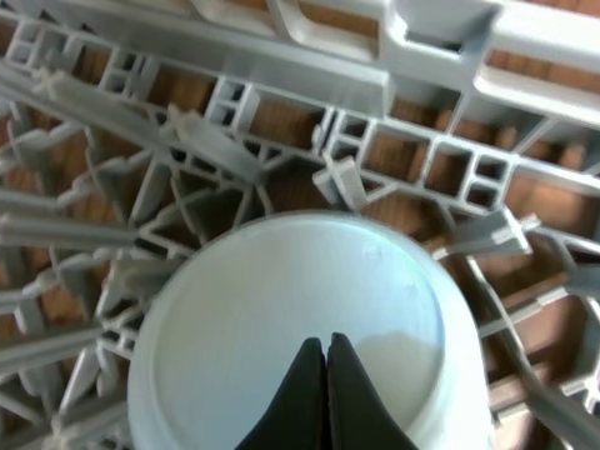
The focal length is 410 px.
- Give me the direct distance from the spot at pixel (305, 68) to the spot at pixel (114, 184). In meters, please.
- 0.122 m
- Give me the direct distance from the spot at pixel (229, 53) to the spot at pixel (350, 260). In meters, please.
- 0.115 m
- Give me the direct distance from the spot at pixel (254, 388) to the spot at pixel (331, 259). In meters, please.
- 0.041 m
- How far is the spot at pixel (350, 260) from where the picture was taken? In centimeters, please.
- 11.9 cm
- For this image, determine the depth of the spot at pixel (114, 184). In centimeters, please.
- 21.9 cm
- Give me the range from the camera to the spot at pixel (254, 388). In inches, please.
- 4.1 in
